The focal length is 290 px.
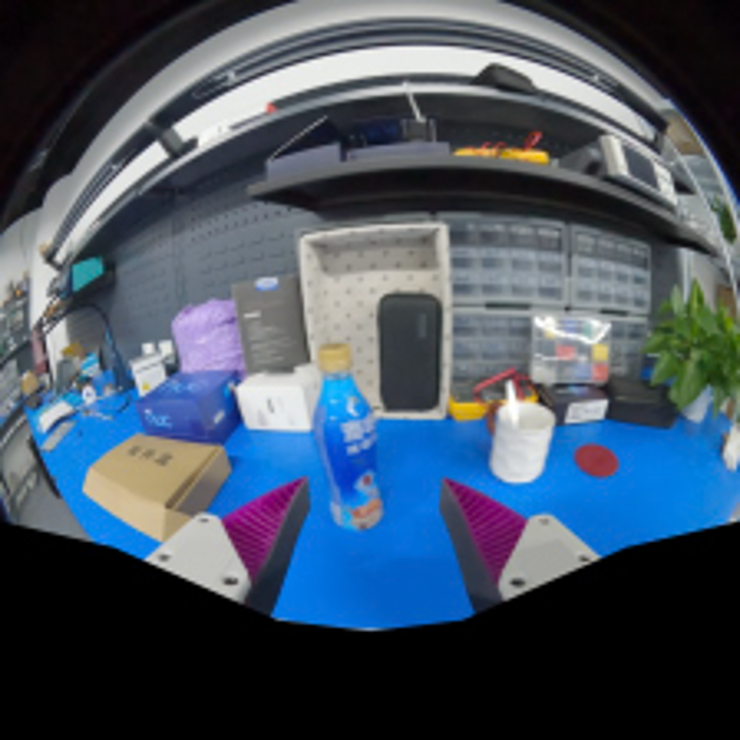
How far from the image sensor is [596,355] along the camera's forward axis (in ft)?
1.510

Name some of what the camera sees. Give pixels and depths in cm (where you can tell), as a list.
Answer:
- cardboard box (153, 483): 28.1 cm
- blue box (193, 407): 42.6 cm
- clear water bottle (345, 450)
- white box (275, 398): 50.8 cm
- white cup (520, 437): 31.5 cm
- blue table (398, 563): 25.8 cm

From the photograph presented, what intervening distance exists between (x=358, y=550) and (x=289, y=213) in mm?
778

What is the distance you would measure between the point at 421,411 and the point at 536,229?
0.434m

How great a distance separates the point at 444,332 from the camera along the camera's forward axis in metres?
0.471

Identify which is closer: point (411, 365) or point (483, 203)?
point (411, 365)

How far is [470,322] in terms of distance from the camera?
54.7 centimetres

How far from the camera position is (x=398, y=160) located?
343 mm

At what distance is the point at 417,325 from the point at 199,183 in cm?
85.8

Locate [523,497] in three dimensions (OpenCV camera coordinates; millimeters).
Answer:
(201, 171, 317)

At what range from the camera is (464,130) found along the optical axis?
467mm

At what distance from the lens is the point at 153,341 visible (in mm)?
953

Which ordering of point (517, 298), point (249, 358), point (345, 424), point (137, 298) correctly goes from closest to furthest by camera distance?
1. point (345, 424)
2. point (517, 298)
3. point (249, 358)
4. point (137, 298)

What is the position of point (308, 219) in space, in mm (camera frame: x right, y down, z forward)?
(-168, -397, 687)

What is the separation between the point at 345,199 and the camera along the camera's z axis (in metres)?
0.613

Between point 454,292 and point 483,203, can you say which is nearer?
point 454,292

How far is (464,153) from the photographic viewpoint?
0.377 metres

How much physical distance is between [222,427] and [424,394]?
392mm
